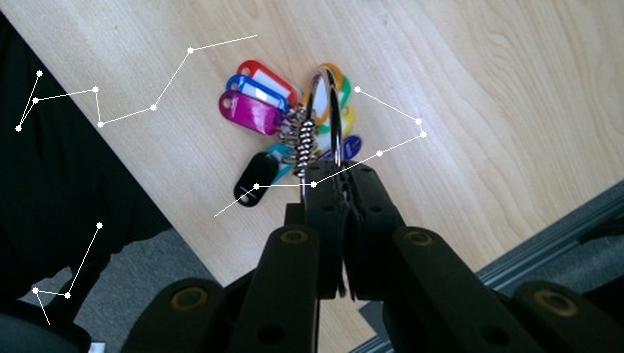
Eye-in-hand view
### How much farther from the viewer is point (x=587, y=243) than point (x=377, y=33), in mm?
About 867 millimeters.

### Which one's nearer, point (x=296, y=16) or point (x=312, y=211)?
Point (x=312, y=211).

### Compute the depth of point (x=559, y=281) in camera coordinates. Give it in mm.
About 1115 millimeters.

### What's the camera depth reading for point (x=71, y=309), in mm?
About 343 millimeters.

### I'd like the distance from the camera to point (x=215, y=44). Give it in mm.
About 218 millimeters.

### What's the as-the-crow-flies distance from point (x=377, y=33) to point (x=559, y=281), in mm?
About 1301 millimeters.

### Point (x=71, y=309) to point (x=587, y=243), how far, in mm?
About 1436 millimeters.

